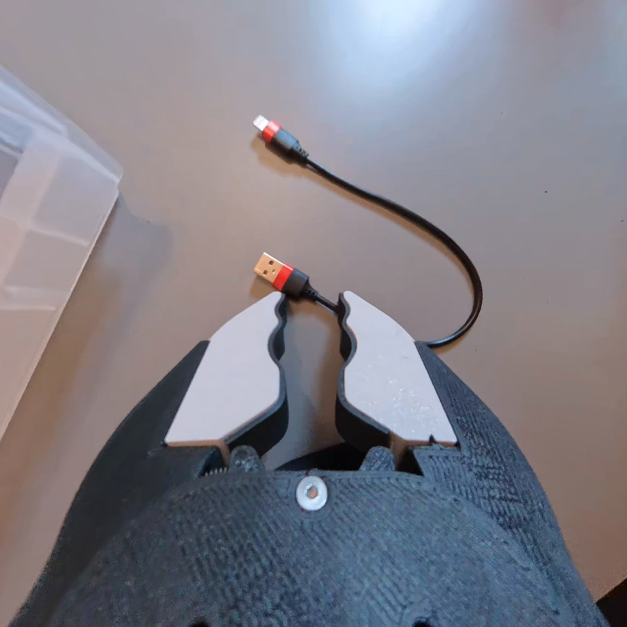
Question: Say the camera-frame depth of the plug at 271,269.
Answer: About 13.9 cm from the camera.

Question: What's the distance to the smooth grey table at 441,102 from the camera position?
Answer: 14.6 cm or so.

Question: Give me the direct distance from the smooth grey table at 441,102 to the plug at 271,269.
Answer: I get 13.3 cm.

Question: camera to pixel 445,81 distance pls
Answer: Around 14.6 cm.

